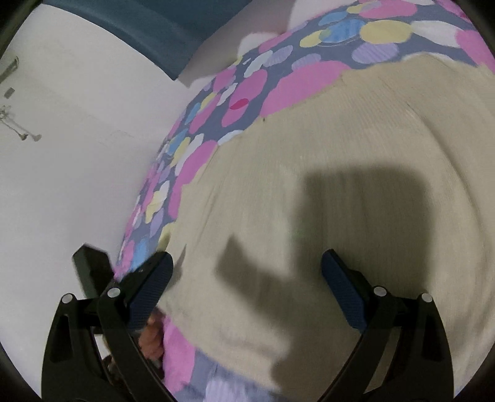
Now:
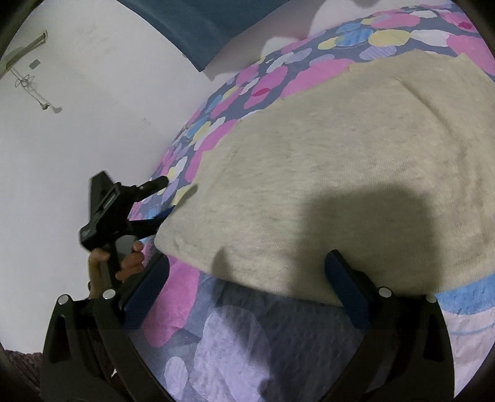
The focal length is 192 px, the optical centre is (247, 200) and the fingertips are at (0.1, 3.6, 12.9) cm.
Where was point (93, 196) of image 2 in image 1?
[81, 269]
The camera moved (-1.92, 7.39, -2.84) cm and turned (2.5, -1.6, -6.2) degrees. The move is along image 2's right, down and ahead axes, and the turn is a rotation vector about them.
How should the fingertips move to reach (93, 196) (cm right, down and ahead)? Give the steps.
Match in image 1: (81, 269)
Lens distortion: too large to triangulate
Depth ≈ 22.0 cm
Right of the camera ≈ -23.1 cm
Down from the camera ≈ -0.6 cm
From the fingertips = (right, down, depth) - fingertips = (-23.1, -0.6, 22.0) - (0.1, 3.6, 12.9) = (-23.2, -4.2, 9.1) cm
If I closed now, would that point be between the fingertips? no
